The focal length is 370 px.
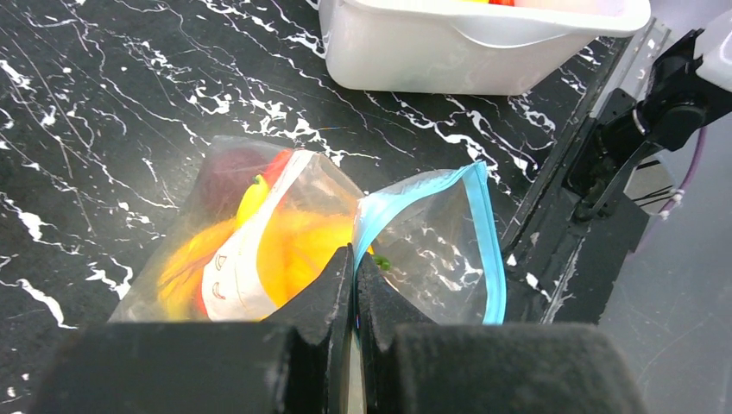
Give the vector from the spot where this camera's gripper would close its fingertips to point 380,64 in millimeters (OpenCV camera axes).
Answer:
(22, -161, 212)

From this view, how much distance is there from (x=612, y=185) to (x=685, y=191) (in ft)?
0.441

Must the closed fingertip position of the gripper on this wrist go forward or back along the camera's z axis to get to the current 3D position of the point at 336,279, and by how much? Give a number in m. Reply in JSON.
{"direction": "back", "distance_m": 0.043}

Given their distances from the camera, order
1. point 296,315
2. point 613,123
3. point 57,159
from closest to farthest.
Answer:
point 296,315 → point 57,159 → point 613,123

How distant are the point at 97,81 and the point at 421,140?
1.088ft

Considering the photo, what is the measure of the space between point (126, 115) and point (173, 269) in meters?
0.159

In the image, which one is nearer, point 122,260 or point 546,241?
point 122,260

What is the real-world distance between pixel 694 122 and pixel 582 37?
0.137 meters

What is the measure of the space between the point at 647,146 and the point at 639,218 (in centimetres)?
9.3

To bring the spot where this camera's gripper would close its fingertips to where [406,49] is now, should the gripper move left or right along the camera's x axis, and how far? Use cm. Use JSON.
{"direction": "right", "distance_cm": 4.5}

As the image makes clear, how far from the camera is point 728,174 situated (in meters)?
0.520

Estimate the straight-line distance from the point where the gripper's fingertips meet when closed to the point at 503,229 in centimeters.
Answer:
30.1

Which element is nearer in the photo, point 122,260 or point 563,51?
point 122,260

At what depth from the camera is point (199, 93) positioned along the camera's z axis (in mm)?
376

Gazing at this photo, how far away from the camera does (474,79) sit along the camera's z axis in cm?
40.8

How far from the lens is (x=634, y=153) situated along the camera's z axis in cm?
42.9

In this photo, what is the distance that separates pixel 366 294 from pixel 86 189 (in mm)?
332

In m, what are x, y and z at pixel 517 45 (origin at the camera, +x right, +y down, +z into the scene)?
(0.147, -0.154, 0.345)

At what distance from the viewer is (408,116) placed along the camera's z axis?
42.6 centimetres

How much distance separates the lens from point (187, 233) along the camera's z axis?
12.96 inches

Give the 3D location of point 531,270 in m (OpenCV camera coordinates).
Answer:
(0.184, 0.064, 0.397)

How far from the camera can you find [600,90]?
1.701ft

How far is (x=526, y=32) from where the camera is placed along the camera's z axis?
1.082 ft

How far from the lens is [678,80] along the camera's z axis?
1.151 ft

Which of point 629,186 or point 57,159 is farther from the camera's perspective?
point 629,186

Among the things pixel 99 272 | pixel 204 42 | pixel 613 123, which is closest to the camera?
pixel 99 272

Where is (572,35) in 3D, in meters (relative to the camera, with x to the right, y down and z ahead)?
(0.200, -0.164, 0.346)
